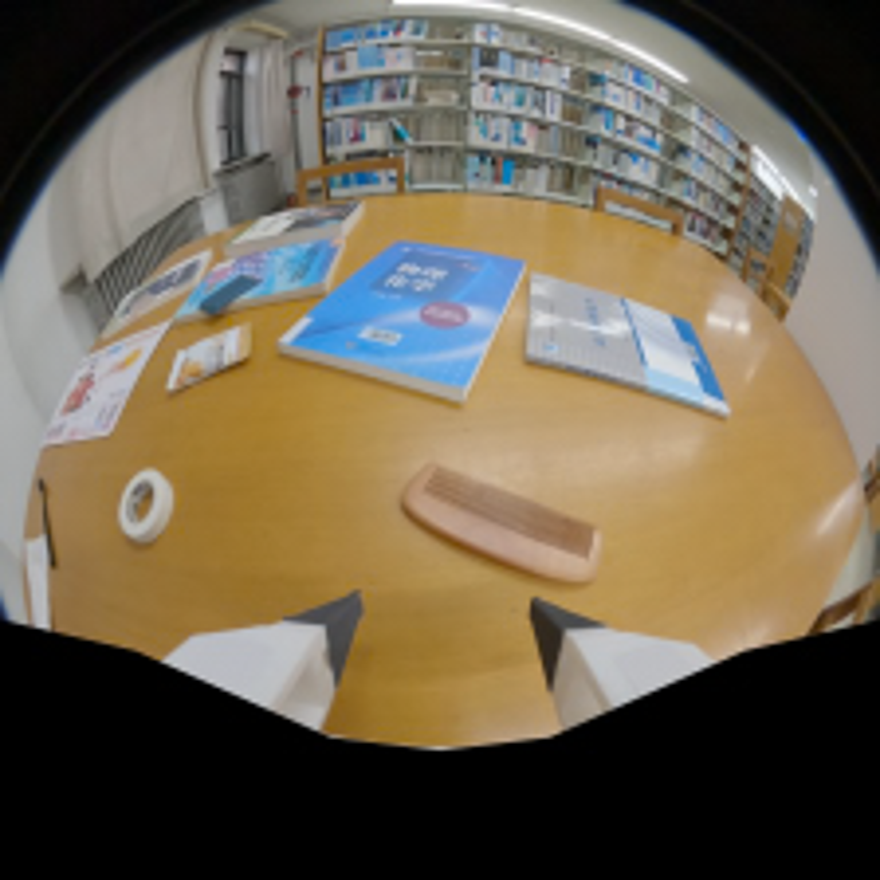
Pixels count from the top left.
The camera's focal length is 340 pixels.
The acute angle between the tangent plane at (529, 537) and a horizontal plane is 3 degrees.
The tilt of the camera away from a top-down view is 36 degrees.
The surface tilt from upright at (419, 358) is 89 degrees.
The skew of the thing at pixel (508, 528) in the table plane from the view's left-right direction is 25 degrees.
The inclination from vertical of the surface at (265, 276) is 90 degrees.
